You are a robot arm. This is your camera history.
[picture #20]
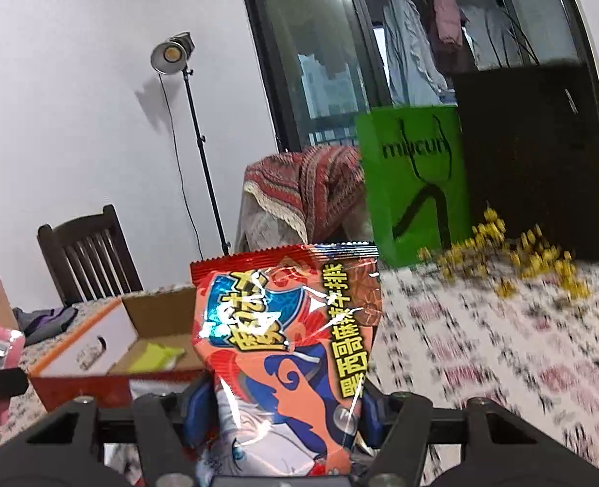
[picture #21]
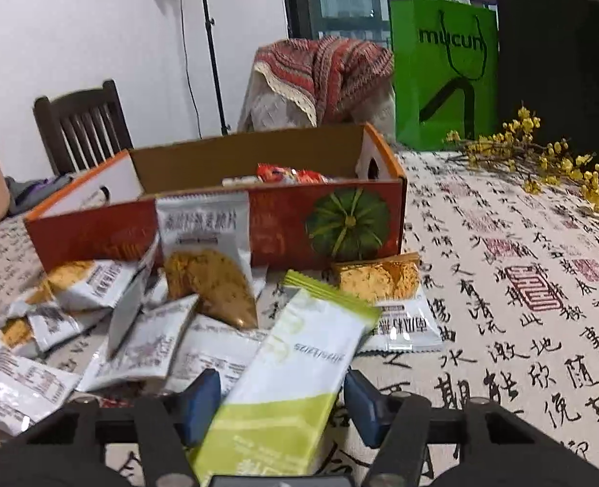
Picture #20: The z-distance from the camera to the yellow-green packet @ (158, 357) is 39.7 centimeters.
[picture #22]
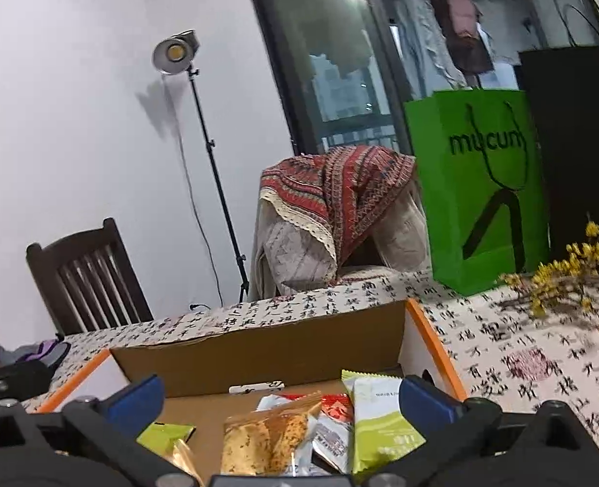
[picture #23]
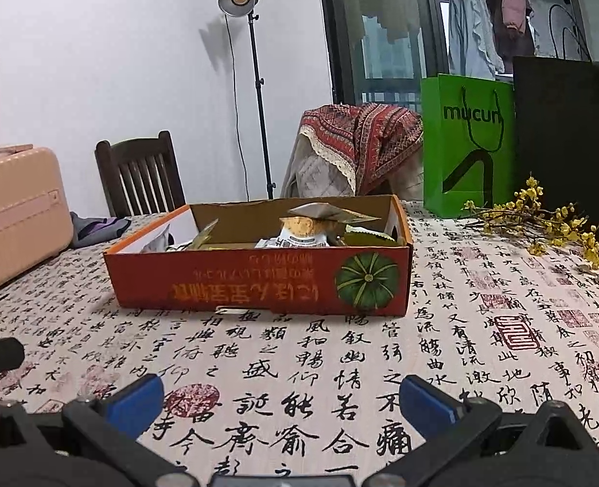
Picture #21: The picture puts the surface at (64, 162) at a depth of 87.1 centimeters.
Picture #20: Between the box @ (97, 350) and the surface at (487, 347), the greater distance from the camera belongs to the box @ (97, 350).
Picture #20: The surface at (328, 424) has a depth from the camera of 10.6 centimeters.
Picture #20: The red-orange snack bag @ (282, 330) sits 13.2 centimeters from the camera.
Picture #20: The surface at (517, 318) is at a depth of 36.0 centimeters.
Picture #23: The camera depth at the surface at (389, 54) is 196.7 centimeters.
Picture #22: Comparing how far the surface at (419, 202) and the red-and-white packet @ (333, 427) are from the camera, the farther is the surface at (419, 202).
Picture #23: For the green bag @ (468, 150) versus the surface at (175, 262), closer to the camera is the surface at (175, 262).
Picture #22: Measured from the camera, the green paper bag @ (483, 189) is 42.5 centimeters away.
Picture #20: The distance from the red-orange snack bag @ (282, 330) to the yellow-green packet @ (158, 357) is 32.7 centimeters.
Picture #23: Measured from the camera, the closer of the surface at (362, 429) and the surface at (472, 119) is the surface at (362, 429).
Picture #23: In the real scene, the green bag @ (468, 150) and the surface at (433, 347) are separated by 46.1 centimeters, point to point.
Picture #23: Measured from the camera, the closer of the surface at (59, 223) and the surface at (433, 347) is the surface at (433, 347).
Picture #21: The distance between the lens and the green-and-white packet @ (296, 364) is 13.6 centimeters.
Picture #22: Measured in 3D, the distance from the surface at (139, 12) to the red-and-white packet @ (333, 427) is 219.5 centimeters.
